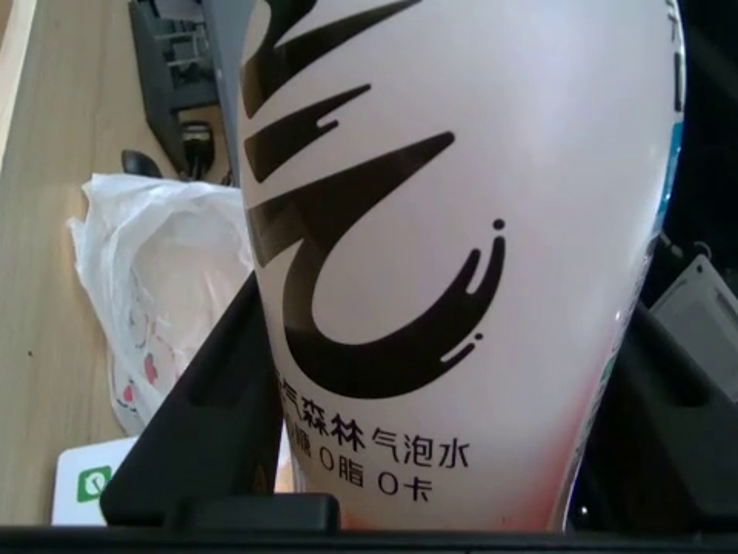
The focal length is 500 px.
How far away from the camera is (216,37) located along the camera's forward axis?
908 mm

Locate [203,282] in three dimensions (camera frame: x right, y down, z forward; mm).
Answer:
(-203, 7, 632)

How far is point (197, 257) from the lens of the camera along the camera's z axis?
0.626 metres

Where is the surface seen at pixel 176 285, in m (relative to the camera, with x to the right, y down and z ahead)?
(-0.237, 0.011, 0.632)

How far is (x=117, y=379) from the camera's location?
1.390 feet

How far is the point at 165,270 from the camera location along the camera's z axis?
0.621m

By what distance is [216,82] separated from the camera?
2.954 feet

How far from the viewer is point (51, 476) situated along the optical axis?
327 mm

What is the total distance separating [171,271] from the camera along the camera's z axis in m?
0.626

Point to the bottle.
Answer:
[440,245]

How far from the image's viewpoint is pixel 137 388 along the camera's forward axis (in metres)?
0.428
